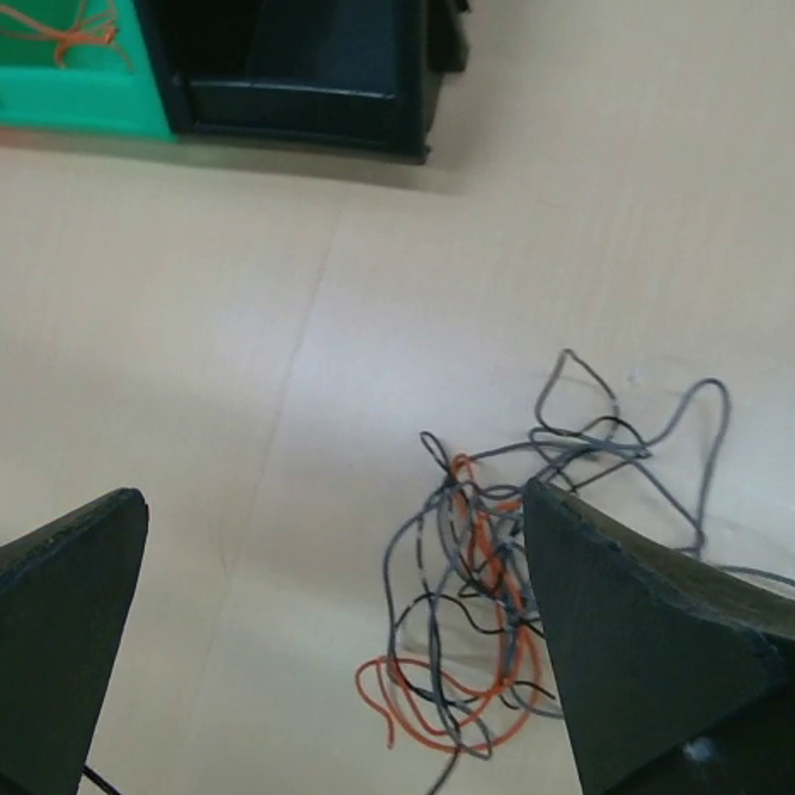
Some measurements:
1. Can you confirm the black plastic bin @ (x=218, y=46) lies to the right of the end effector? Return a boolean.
false
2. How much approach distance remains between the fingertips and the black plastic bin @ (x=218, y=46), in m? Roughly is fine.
0.24 m
